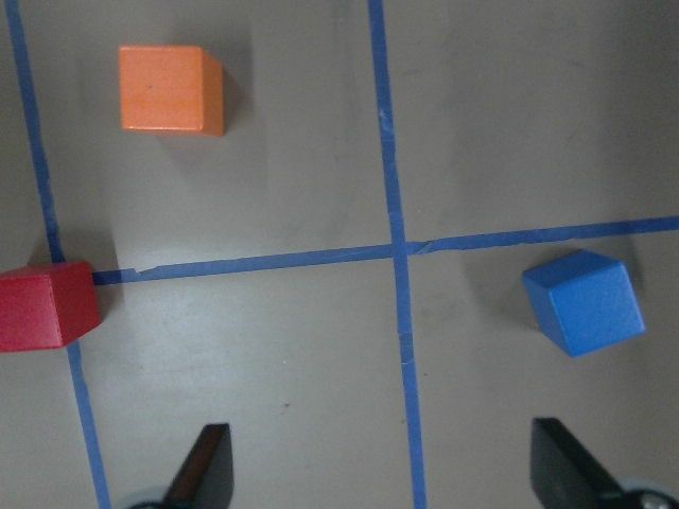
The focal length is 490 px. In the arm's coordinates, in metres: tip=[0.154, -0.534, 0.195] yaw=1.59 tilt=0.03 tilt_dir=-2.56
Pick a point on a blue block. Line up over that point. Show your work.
Blue block: pixel (580, 294)
Spot straight below the gripper: (363, 309)
Offset right in the picture ≈ 0.132 m
Offset up in the picture ≈ 0.017 m
Picture right, in the arm's axes = (cos(yaw), sin(yaw)) = (cos(1.59), sin(1.59)) = (-0.019, 1.000)
Picture up, in the arm's axes = (-sin(yaw), cos(yaw)) = (-1.000, -0.019)
Move = offset right × picture right + offset up × picture up = 0.132 × (-0.019, 1.000) + 0.017 × (-1.000, -0.019) = (-0.020, 0.132) m
Target = tip + move = (0.154, -0.534) + (-0.020, 0.132) = (0.134, -0.402) m
Distance to move = √((-0.020)² + 0.132²) = 0.134 m
Lined up before the move (within 0.02 m)? 0.134 ≥ 0.02, so no
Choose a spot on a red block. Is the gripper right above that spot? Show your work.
Red block: pixel (48, 301)
Spot straight below the gripper: (363, 309)
Offset right in the picture ≈ -0.200 m
Offset up in the picture ≈ 0.020 m
Picture right, in the arm's axes = (cos(yaw), sin(yaw)) = (cos(1.59), sin(1.59)) = (-0.019, 1.000)
Picture up, in the arm's axes = (-sin(yaw), cos(yaw)) = (-1.000, -0.019)
Move = offset right × picture right + offset up × picture up = -0.200 × (-0.019, 1.000) + 0.020 × (-1.000, -0.019) = (-0.016, -0.200) m
Target = tip + move = (0.154, -0.534) + (-0.016, -0.200) = (0.138, -0.734) m
Distance to move = √((-0.016)² + (-0.200)²) = 0.201 m
Lined up (within 0.02 m)? 0.201 ≥ 0.02, so no
